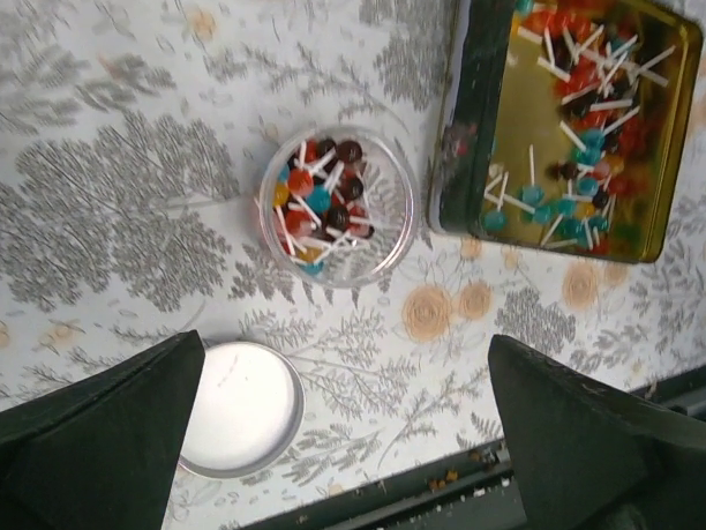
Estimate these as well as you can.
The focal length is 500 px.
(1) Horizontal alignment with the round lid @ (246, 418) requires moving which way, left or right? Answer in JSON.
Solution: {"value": "left"}
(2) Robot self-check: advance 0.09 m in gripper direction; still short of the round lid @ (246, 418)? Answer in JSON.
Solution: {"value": false}
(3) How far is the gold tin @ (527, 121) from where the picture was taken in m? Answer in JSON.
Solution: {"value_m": 0.356}
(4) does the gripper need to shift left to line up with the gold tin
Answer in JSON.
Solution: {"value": false}
